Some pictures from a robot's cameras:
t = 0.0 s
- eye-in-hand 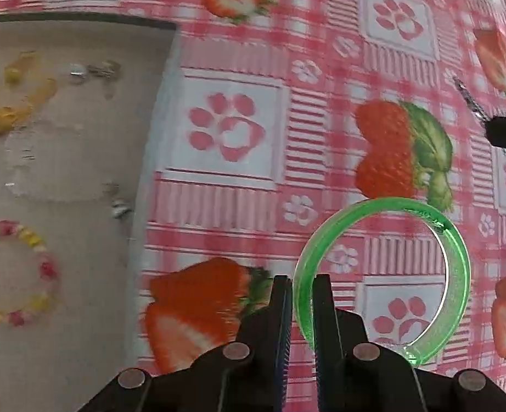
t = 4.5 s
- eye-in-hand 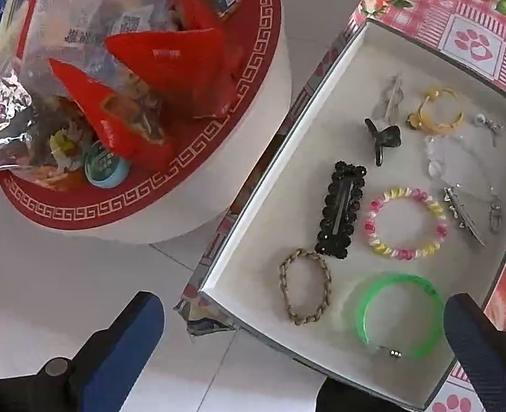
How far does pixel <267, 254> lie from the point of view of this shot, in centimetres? 28.1
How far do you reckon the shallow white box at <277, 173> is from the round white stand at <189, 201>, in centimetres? 35.2
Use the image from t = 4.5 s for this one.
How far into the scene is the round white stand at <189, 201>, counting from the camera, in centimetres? 60.9
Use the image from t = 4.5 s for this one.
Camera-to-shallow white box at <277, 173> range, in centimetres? 28.5
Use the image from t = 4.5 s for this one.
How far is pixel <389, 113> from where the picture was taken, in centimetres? 27.9
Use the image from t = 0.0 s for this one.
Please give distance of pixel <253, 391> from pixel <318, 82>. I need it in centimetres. 19.4
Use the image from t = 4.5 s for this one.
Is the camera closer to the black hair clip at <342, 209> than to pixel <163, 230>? yes
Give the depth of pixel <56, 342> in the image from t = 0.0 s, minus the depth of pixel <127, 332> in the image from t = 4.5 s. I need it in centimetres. 7.5
